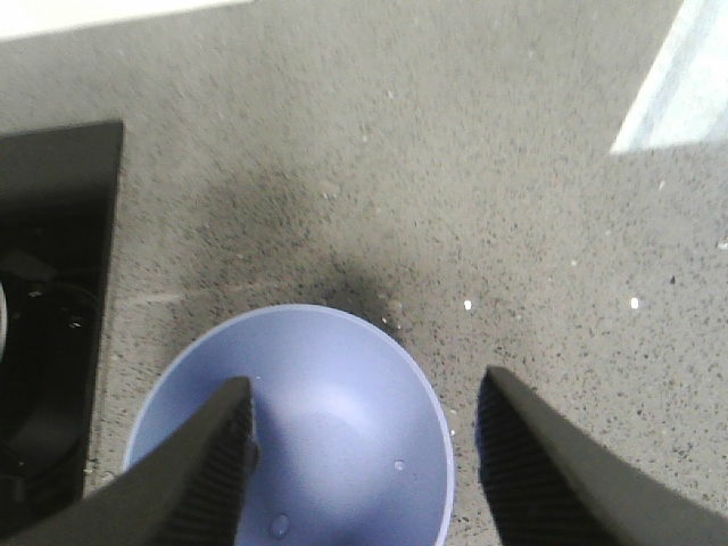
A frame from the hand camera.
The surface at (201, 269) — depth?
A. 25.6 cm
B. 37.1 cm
B.
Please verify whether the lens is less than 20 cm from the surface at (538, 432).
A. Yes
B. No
A.
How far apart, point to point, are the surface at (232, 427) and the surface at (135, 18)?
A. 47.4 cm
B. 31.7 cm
A.
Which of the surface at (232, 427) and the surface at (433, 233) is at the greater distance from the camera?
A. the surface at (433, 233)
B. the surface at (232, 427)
A.
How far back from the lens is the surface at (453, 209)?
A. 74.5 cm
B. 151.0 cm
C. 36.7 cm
C.
